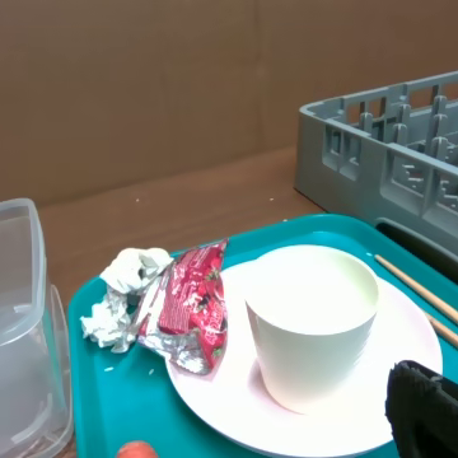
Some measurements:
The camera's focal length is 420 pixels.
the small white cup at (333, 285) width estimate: 6.4 cm
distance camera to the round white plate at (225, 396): 27.4 cm
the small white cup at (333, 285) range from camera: 25.4 cm
